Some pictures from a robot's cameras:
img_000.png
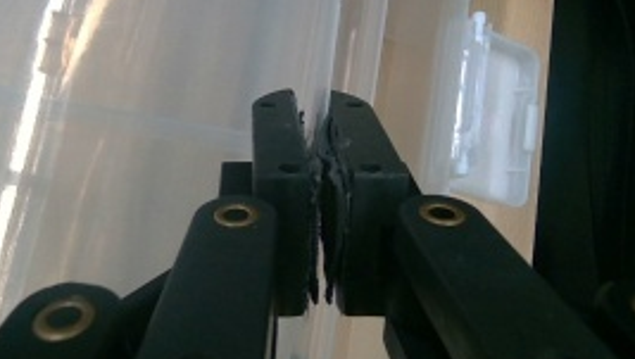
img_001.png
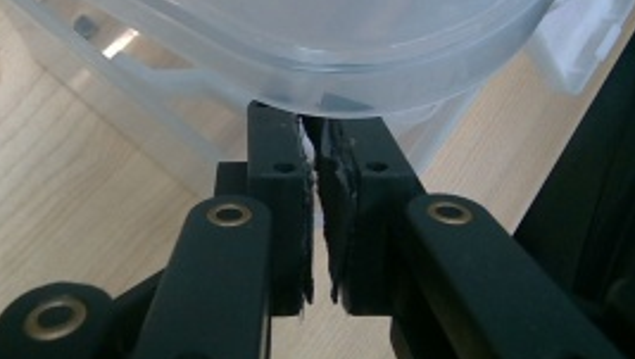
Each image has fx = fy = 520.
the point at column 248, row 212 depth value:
8.0 cm.
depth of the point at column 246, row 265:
6.8 cm.
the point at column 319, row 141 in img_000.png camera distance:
11.8 cm.
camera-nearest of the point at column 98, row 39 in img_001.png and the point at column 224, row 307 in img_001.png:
The point at column 224, row 307 in img_001.png.
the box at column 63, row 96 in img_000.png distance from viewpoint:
18.5 cm.
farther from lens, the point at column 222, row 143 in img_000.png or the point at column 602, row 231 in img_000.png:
The point at column 602, row 231 in img_000.png.
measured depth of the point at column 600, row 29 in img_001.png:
23.4 cm.
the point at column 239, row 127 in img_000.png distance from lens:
19.3 cm.
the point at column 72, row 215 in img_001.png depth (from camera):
22.7 cm.
